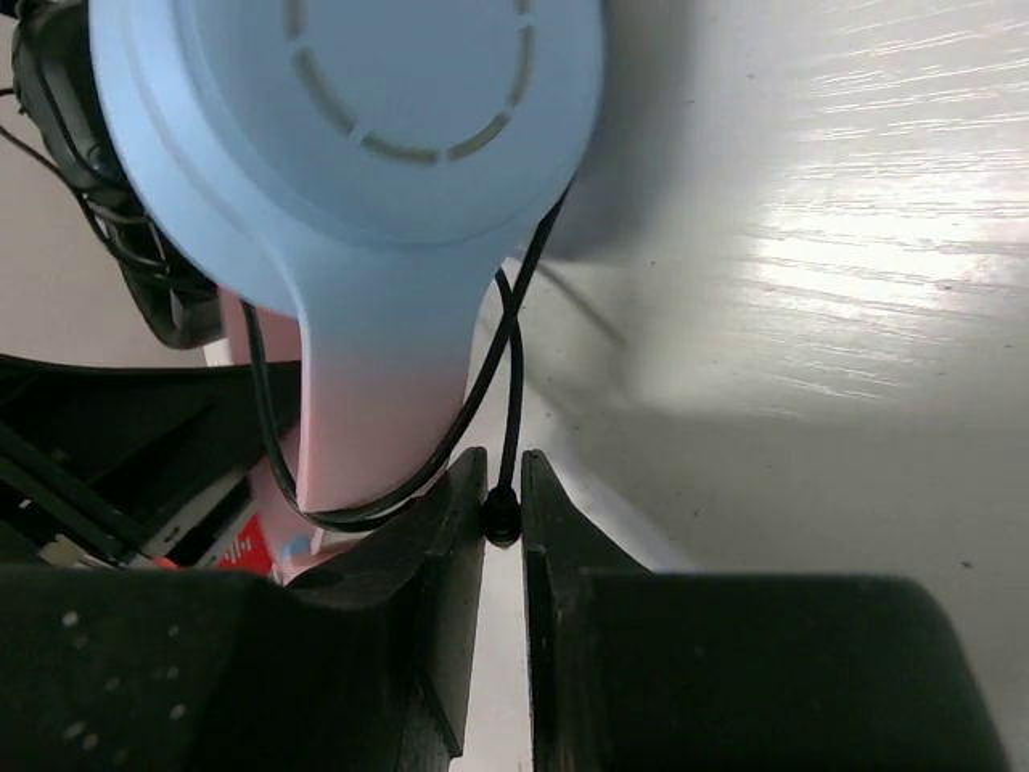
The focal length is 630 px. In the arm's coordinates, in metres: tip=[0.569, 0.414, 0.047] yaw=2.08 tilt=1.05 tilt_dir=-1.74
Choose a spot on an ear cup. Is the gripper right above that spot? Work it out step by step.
Ear cup: at (346, 129)
Going straight down, the gripper lands at: (504, 462)
Gap right in the picture ≈ 0.026 m (as if seen from straight overhead; perspective puts the point's pixel left of the landing spot)
Gap up in the picture ≈ 0.069 m
Picture right, in the arm's axes = (cos(yaw), sin(yaw)) = (cos(2.08), sin(2.08)) = (-0.487, 0.873)
Picture up, in the arm's axes = (-sin(yaw), cos(yaw)) = (-0.873, -0.487)
Move = gap right × picture right + gap up × picture up = 0.026 × (-0.487, 0.873) + 0.069 × (-0.873, -0.487) = (-0.073, -0.011) m
Target = tip + move = (0.569, 0.414) + (-0.073, -0.011) = (0.496, 0.403) m
Length of the move = √((-0.073)² + (-0.011)²) = 0.074 m
Lined up (within 0.02 m)? 0.074 ≥ 0.02, so no
